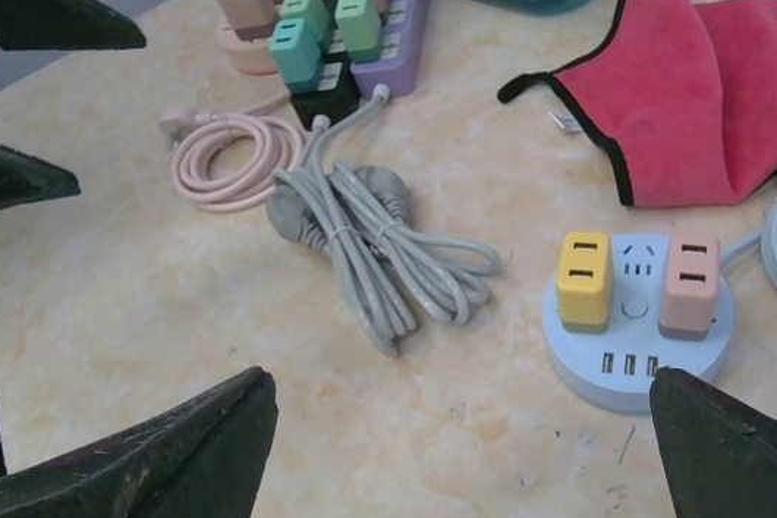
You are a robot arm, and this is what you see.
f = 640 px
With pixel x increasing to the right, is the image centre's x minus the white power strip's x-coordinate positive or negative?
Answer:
negative
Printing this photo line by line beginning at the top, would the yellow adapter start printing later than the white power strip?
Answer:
no
